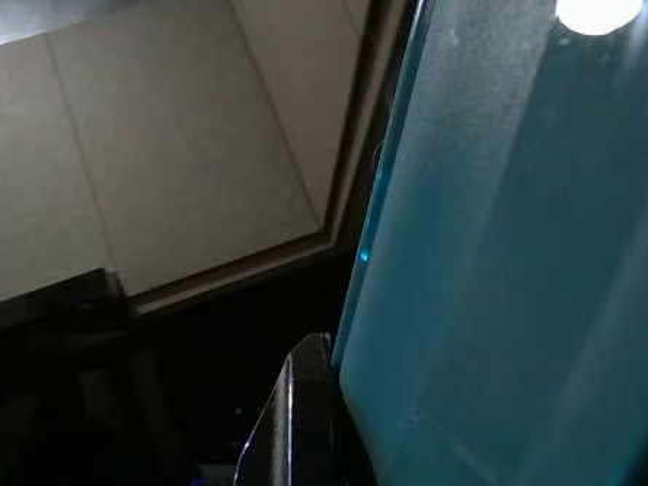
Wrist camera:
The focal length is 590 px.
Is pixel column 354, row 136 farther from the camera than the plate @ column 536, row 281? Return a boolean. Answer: true
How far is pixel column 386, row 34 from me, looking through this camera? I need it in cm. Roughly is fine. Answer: 79
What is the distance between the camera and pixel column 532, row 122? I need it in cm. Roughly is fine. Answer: 7
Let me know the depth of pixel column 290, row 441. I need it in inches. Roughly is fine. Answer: 3
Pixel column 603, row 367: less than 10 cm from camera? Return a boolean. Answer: true
